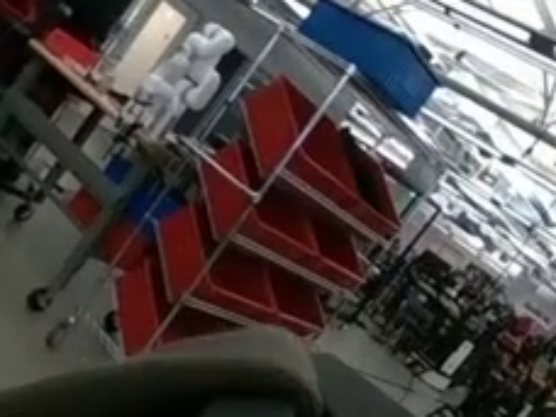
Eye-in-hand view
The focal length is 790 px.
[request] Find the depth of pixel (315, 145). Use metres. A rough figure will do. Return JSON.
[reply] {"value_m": 3.33}
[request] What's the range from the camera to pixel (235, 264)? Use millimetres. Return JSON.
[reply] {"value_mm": 3351}
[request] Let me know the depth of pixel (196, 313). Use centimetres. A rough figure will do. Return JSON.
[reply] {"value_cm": 329}
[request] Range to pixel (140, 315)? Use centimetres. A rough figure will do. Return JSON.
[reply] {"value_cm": 336}
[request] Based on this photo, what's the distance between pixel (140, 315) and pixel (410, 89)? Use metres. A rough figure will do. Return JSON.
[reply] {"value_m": 1.46}
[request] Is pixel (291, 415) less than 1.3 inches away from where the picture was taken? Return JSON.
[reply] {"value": false}
